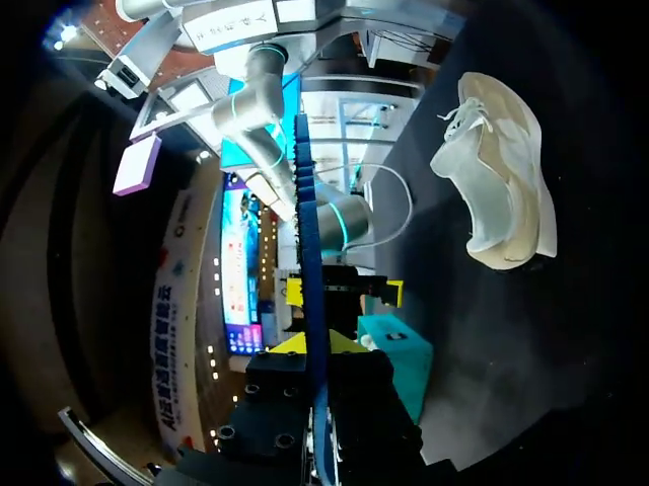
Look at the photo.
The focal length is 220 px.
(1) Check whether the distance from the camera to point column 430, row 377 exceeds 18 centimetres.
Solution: Yes.
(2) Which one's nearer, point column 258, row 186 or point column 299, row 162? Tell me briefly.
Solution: Closer: point column 299, row 162
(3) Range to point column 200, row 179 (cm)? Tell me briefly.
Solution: Point column 200, row 179 sits about 492.8 centimetres away.
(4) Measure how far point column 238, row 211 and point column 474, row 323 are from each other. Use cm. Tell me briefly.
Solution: It's about 662.9 centimetres.
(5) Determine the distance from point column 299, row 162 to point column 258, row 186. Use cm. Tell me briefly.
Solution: About 527.9 centimetres, straight-line.
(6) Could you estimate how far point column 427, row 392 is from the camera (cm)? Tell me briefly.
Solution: That's 42.5 centimetres.
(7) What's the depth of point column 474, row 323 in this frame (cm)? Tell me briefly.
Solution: Estimated at 30.1 centimetres.
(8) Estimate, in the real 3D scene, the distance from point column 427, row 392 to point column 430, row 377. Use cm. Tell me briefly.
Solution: 5.1 centimetres or so.
